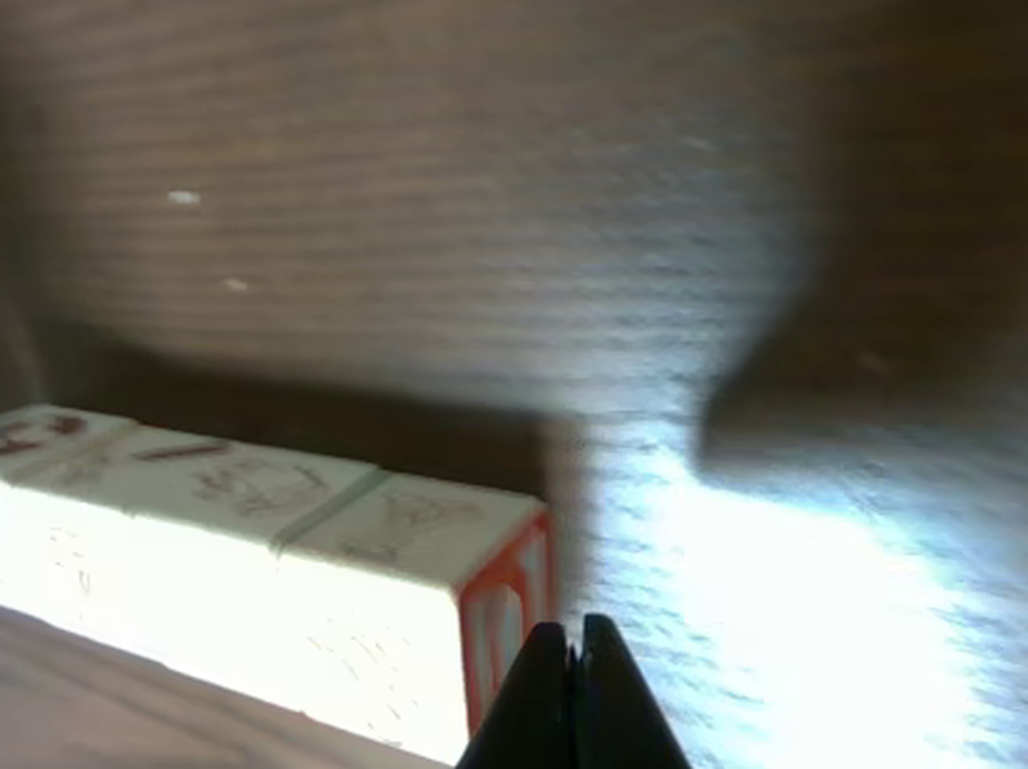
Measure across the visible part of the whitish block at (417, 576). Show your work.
Physical span: about 3.9 cm
Edge pixels: (388, 743), (434, 481)
Apparent span = sqrt((434 - 388)^2 + (743 - 481)^2) = 266 px
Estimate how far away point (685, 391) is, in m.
0.113
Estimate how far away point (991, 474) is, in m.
0.100
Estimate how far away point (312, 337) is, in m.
0.137
